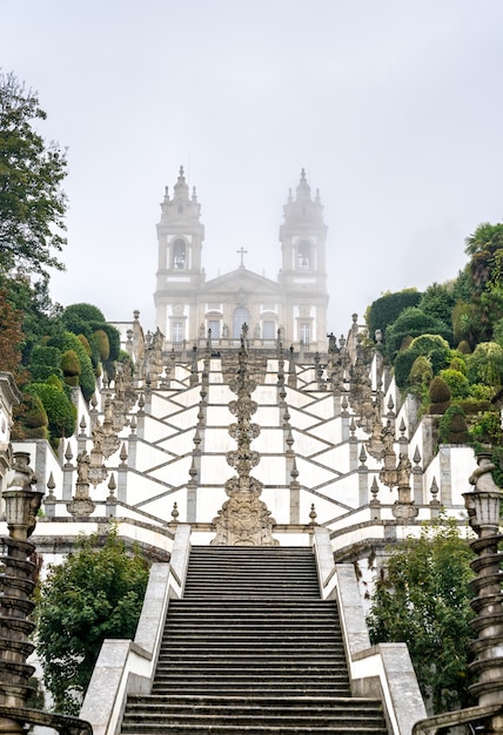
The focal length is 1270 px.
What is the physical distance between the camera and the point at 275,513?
34.3m

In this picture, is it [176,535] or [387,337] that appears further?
[387,337]

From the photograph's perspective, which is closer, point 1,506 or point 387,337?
point 1,506

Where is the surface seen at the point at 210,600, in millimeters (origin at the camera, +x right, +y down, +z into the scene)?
(-705, 4056, 22031)

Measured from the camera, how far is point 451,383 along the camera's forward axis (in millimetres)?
43188

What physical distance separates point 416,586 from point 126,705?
677 centimetres

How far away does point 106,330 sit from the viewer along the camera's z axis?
5769cm

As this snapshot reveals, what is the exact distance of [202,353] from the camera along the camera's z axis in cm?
6931

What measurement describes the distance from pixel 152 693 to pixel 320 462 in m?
22.2

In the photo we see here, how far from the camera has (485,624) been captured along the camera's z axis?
13.6 metres

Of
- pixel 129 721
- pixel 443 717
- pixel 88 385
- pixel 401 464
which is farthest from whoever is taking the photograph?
pixel 88 385

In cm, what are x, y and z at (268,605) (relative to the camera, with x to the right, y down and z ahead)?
(29, 410, 2184)

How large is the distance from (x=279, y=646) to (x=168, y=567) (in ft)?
9.20

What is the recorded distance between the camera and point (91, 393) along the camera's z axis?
48.1 m

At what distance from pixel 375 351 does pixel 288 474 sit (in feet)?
71.2

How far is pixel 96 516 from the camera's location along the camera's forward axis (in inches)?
1215

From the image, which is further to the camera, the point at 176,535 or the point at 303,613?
the point at 176,535

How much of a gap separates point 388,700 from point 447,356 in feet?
104

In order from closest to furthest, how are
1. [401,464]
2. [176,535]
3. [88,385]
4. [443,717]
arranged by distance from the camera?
[443,717] → [176,535] → [401,464] → [88,385]

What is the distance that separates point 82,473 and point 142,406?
601 inches

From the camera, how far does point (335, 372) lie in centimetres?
5466

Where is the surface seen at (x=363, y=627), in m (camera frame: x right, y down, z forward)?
(1.72, 3.99, 19.41)

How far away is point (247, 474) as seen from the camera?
3231cm
